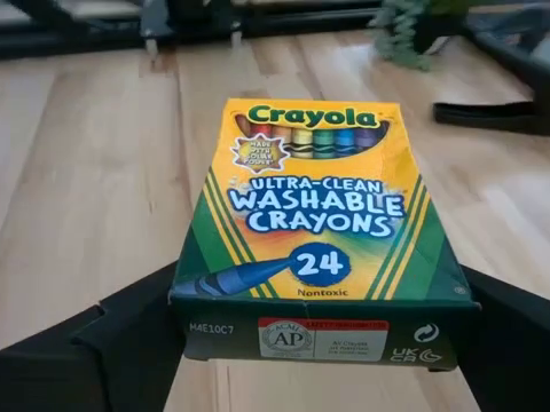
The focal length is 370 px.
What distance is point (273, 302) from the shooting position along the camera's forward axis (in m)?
0.08

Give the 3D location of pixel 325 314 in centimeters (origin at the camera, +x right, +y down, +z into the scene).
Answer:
(1.1, 2.2, 7.7)

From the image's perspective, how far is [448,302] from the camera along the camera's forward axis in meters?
0.07

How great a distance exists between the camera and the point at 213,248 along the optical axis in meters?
0.09

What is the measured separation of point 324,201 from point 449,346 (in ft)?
0.14

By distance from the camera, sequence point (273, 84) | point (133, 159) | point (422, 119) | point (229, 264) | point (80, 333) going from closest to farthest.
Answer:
point (80, 333) → point (229, 264) → point (133, 159) → point (422, 119) → point (273, 84)

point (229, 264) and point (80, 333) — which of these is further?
point (229, 264)

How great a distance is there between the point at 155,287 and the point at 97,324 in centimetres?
1.9

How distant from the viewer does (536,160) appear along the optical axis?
1.074 ft

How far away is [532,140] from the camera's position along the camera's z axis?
0.35 metres

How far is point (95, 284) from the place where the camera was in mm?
242

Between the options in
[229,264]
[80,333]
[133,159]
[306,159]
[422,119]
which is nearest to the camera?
[80,333]

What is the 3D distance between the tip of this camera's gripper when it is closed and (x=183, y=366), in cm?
13.5

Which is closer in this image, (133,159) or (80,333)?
(80,333)

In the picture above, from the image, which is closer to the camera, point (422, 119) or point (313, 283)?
point (313, 283)

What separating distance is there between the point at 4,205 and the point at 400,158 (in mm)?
306

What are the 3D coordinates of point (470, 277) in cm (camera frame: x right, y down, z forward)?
(4.6, 1.7, 8.5)

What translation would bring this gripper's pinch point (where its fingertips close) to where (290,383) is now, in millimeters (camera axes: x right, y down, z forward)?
(-4, 77, 91)

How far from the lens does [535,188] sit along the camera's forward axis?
0.30 metres

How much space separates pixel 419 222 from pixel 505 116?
0.34 metres

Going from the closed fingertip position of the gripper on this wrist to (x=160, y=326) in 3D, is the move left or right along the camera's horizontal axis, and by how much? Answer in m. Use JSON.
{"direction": "left", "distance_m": 0.037}

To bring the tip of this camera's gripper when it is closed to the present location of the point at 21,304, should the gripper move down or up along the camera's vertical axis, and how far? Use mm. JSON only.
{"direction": "down", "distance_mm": 42}

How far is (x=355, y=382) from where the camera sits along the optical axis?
0.20m

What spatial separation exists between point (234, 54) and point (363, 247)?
17.13 inches

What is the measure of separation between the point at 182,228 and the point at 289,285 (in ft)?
0.68

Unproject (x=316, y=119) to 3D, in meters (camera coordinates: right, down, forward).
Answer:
(0.013, -0.028, 0.119)

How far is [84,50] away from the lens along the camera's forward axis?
1.519 ft
